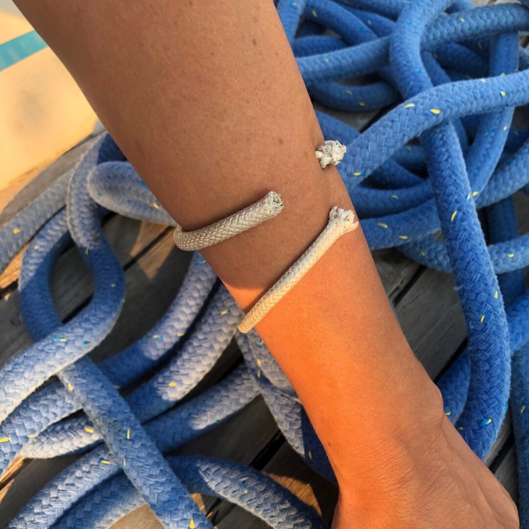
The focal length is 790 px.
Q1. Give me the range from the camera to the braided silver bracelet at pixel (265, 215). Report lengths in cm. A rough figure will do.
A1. About 31 cm

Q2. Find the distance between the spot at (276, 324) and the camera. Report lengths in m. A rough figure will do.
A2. About 0.35 m

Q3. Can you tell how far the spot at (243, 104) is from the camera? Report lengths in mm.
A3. About 297 mm

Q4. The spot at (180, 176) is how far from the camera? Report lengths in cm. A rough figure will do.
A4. About 31 cm

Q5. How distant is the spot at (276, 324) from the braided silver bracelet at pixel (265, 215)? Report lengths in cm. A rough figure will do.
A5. About 6 cm

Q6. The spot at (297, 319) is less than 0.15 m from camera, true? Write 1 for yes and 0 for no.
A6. 0

